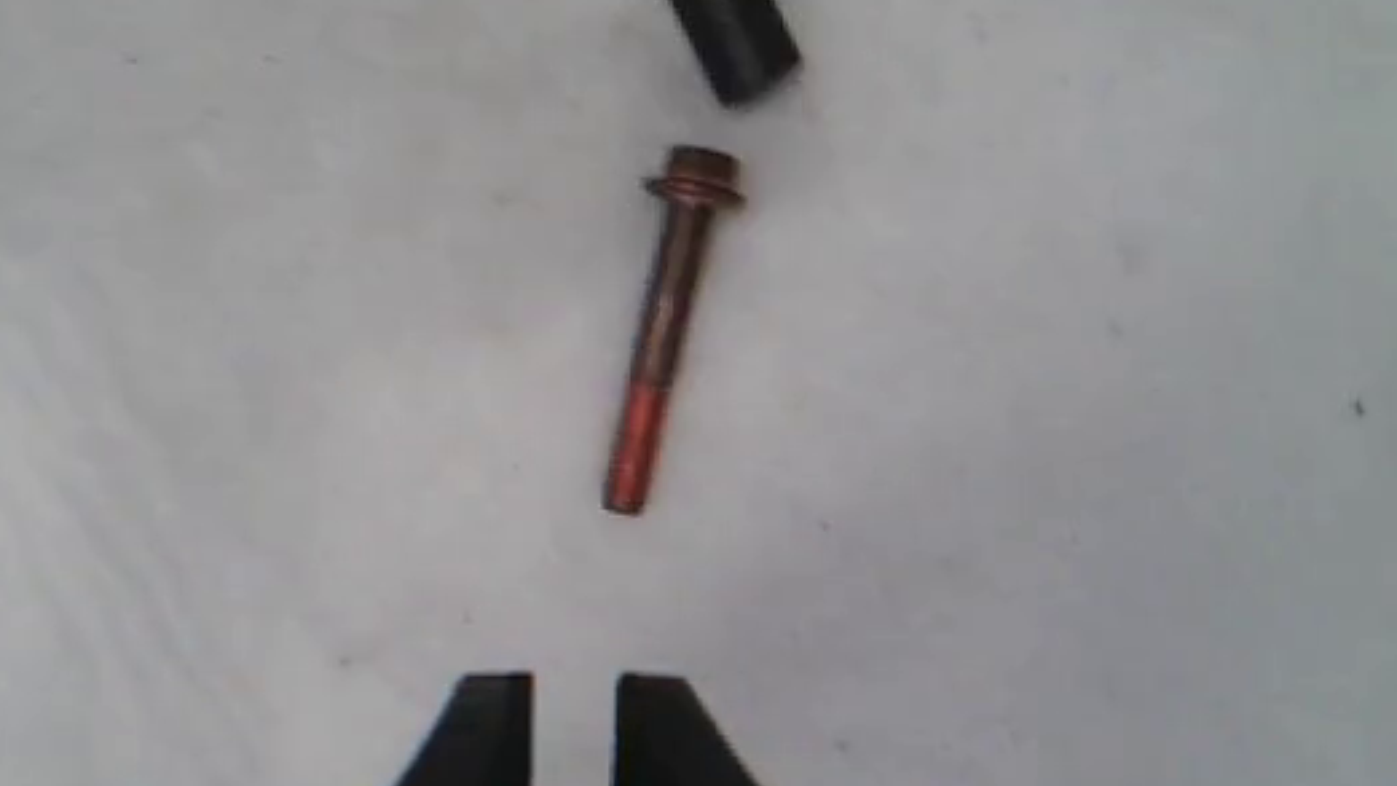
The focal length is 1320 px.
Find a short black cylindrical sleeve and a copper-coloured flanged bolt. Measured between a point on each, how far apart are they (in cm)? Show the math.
Short black cylindrical sleeve: pixel (727, 9), depth ≈ 26.4 cm
Copper-coloured flanged bolt: pixel (671, 328), depth ≈ 27.3 cm
Offset across the image ≈ 6.4 cm
Depth offset = 27.3 - 26.4 = 0.9 cm
Distance = sqrt(offset across the image^2 + depth offset^2) = sqrt(6.4^2 + 0.9^2) = 6.5 cm
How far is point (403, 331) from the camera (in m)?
0.276
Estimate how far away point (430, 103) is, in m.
0.280
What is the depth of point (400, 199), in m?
0.278
